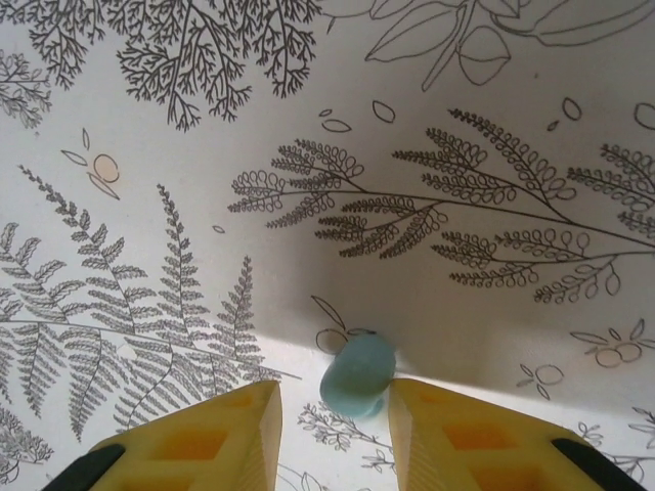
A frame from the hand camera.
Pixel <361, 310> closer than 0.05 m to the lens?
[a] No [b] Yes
a
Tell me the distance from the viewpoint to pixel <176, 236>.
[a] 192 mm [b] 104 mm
b
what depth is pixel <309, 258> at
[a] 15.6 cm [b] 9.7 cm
b
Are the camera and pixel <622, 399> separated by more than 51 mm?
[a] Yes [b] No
a
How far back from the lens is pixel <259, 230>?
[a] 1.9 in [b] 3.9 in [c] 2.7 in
b
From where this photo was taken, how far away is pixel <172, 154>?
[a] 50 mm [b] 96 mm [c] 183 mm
b
